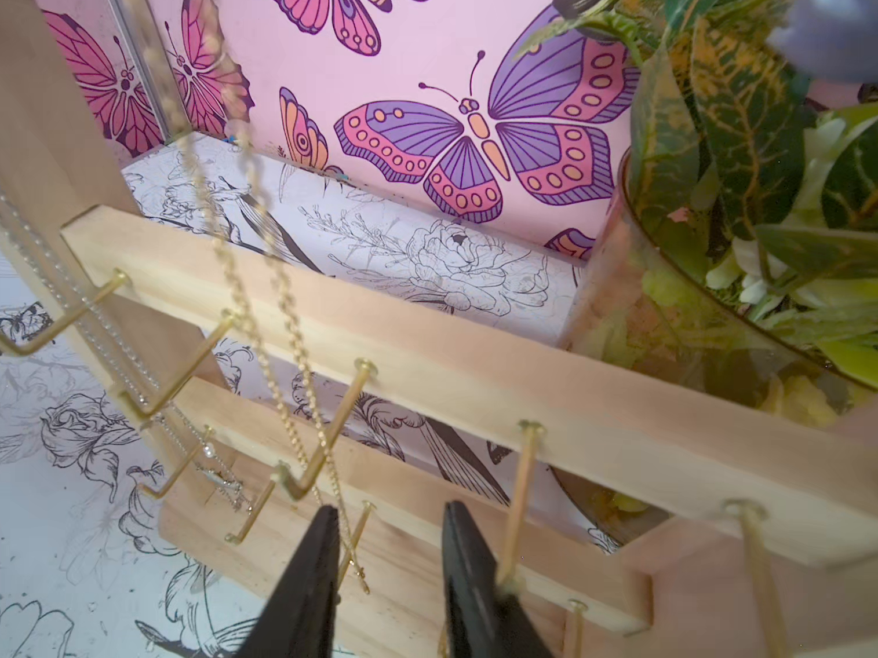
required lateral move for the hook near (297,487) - left
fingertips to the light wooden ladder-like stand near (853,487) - 8.6 cm
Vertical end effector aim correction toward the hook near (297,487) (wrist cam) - up
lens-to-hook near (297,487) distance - 7.4 cm
